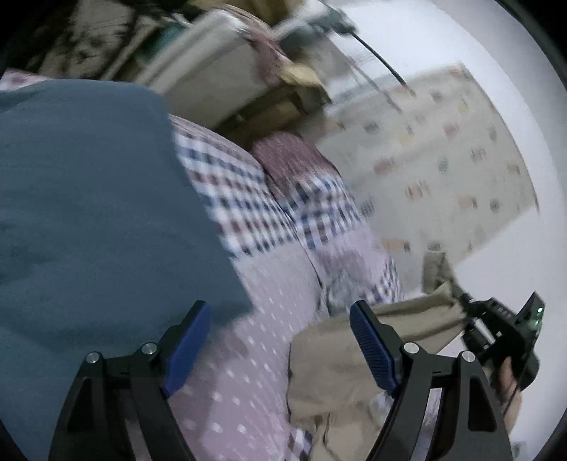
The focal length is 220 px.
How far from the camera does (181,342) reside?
0.240 feet

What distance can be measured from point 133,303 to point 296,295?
0.401 metres

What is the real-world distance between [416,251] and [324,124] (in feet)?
3.073

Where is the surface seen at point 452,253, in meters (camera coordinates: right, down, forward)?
(1.067, 0.044, 1.032)

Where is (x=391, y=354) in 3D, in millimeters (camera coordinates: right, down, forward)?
(40, 39, 64)

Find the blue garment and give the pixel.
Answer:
(89, 213)

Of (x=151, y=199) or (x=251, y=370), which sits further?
(x=251, y=370)

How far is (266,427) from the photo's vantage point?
0.570ft

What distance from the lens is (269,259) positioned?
1.412 feet

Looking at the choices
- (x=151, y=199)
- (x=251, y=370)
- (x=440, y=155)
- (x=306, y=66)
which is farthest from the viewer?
(x=440, y=155)

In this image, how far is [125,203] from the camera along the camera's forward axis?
4.26 inches

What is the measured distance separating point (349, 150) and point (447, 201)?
0.679m

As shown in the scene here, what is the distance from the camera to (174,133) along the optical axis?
179 mm

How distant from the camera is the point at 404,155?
1045mm

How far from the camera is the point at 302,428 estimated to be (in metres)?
0.235

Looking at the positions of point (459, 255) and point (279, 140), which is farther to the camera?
point (459, 255)

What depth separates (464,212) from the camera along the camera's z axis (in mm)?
973

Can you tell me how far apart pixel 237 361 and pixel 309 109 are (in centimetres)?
122.6
